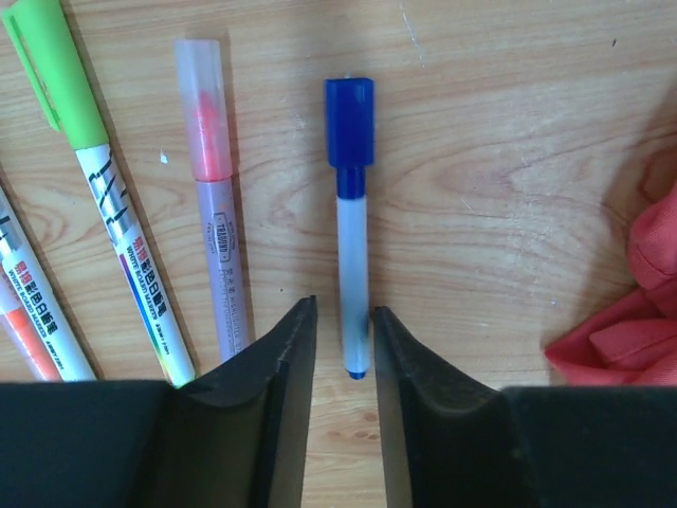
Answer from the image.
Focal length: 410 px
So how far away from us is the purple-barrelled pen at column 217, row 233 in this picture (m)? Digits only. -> 0.13
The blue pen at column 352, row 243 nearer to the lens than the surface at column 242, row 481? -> no
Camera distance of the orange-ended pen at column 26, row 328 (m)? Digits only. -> 0.16
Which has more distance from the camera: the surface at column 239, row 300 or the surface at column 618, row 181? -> surface at column 239, row 300
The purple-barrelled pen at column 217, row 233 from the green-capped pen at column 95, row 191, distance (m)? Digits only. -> 0.04
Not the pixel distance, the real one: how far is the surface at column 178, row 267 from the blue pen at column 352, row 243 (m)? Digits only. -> 0.07
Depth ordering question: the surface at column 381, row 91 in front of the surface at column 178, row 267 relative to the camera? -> yes
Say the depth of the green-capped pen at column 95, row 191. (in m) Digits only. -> 0.13
